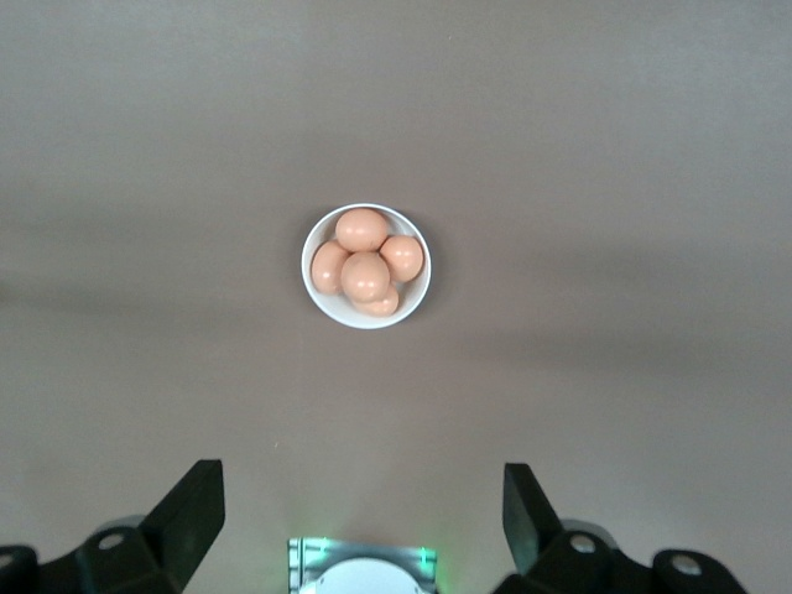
Query: Teleop here, how wide is the orange-brown egg at <402, 253> so I can set the jaws? Tell me briefly.
Result: Around 3.2 cm, I'd say.
Query: Taking depth into account, what's the distance between the white bowl at <337, 306> and the orange-brown egg at <402, 253>? Tell me briefly.
Result: Roughly 8.4 cm in a straight line.
